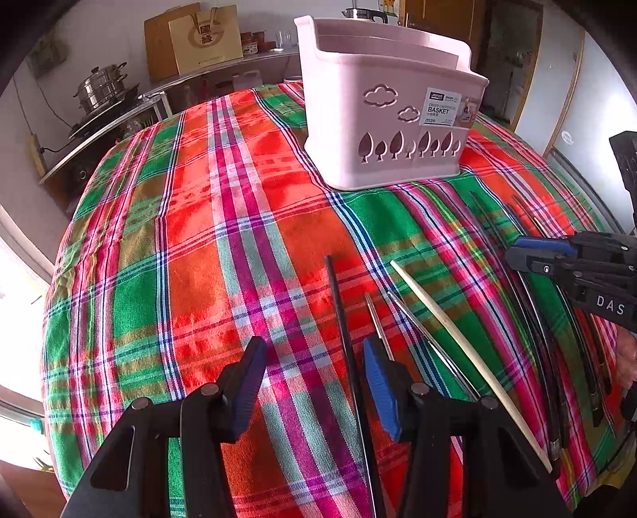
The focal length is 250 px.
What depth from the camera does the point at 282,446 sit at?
0.098 m

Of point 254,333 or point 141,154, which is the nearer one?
point 254,333

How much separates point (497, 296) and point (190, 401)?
0.181m

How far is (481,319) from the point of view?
12.7 centimetres

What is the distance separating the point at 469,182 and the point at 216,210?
0.773 ft

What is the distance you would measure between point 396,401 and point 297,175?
18.5 cm

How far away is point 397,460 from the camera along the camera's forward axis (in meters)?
0.092

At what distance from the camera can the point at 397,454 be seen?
0.094 metres

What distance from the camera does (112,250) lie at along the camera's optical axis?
0.163m

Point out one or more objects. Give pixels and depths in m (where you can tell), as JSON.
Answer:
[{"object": "black chopstick", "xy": [339, 302], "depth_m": 0.136}, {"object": "plaid tablecloth", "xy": [223, 222], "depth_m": 0.168}, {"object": "pink divided chopstick basket", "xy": [382, 116], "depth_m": 0.140}, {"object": "steamer pot", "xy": [101, 85]}]

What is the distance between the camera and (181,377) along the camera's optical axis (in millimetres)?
115

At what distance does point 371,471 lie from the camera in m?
0.088

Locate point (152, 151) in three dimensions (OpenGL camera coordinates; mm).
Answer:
(-238, 185, -261)

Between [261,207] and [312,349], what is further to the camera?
[261,207]

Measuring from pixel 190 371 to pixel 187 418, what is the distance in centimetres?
6.6

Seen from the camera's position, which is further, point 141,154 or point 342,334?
point 141,154

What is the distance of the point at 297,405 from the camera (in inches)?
4.28

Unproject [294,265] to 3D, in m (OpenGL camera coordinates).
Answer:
(-0.013, 0.008, -0.149)
